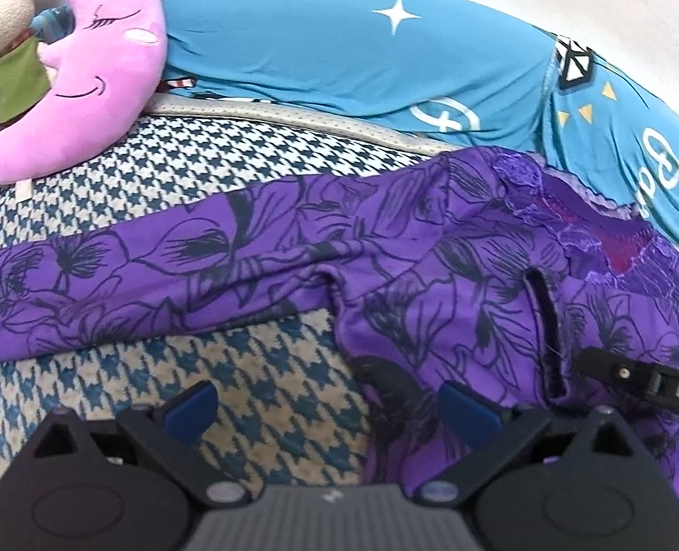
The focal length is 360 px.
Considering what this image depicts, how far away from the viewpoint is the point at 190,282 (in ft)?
0.59

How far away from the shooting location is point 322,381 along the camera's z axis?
195 millimetres

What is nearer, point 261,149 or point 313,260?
point 313,260

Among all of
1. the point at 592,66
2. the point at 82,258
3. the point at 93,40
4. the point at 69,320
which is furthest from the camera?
the point at 592,66

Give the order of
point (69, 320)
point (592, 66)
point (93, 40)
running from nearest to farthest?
point (69, 320), point (93, 40), point (592, 66)

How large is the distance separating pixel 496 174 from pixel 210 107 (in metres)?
0.30

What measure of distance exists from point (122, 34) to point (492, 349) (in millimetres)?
428

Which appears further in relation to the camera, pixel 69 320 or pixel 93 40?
pixel 93 40

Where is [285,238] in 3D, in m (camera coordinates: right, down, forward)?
(-0.036, -0.025, 0.241)

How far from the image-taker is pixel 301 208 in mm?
255

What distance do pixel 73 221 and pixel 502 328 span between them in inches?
13.22

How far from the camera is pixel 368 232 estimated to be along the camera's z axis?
0.802ft

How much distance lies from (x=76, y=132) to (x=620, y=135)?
1.888 feet

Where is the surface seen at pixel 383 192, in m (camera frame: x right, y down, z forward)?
(0.032, -0.060, 0.256)

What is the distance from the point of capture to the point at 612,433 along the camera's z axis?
69 millimetres

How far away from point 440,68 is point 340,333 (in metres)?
0.30

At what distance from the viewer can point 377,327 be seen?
202mm

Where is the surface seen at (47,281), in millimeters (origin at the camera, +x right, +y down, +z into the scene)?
(-207, 0, 196)

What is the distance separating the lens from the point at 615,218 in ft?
1.02

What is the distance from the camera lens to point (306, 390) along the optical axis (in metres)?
0.19

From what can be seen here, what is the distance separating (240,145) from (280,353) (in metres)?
0.22

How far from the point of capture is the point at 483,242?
0.777 feet
